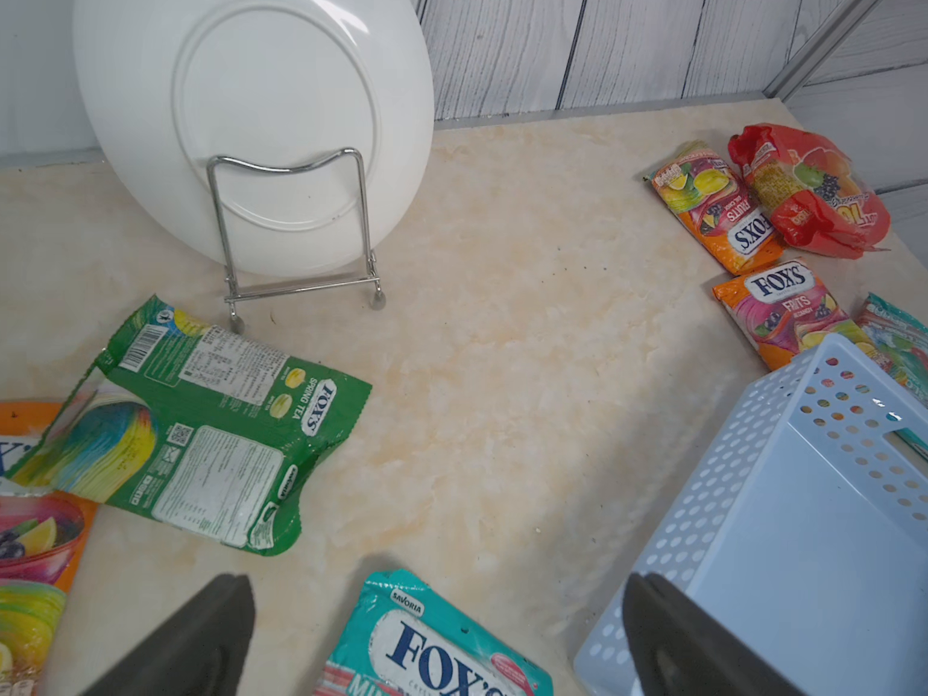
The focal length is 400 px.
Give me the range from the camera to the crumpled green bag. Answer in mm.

271 millimetres.

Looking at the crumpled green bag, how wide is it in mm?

153 millimetres.

